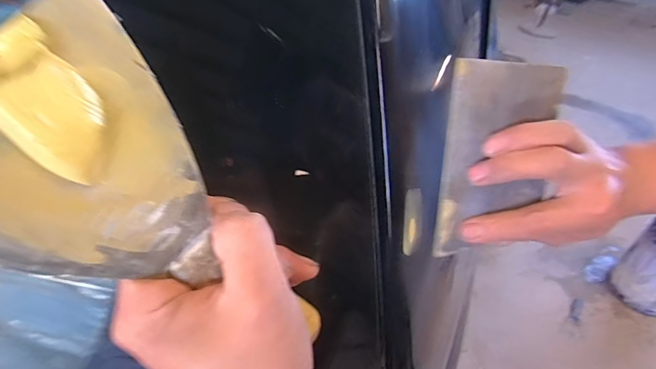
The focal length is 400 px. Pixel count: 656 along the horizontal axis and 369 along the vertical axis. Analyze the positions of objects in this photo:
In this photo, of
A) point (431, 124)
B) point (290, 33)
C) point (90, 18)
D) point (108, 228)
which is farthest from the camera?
point (290, 33)

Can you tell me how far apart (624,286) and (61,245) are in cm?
213.8

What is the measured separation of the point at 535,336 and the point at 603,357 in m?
0.25

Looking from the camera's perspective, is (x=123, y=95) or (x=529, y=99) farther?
(x=529, y=99)

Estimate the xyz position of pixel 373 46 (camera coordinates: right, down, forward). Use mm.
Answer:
(25, -77, 224)

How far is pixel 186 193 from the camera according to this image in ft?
0.57

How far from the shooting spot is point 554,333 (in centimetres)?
157.6

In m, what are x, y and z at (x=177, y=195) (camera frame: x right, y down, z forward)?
(-0.064, 0.005, 0.171)

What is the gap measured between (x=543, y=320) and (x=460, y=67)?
5.547 feet

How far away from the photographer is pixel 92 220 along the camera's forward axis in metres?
0.15

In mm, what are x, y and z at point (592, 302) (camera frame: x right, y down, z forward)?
(1127, 503, 1720)

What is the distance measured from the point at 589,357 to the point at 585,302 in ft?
0.91

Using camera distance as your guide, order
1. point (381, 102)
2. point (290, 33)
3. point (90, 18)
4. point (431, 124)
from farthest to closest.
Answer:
point (290, 33) → point (431, 124) → point (381, 102) → point (90, 18)

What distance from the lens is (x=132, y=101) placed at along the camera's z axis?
0.15 m

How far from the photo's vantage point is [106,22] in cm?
14.0

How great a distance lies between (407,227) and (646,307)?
1.99 metres

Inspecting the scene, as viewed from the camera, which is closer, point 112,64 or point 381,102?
point 112,64

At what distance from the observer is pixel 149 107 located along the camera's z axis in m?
0.15

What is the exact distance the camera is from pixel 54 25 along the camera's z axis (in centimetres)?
13.1

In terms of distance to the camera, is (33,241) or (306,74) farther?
(306,74)

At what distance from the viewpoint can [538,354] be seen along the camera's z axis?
1.49m

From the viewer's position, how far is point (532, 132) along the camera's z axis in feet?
0.83

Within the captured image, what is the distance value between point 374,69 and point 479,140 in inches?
3.46
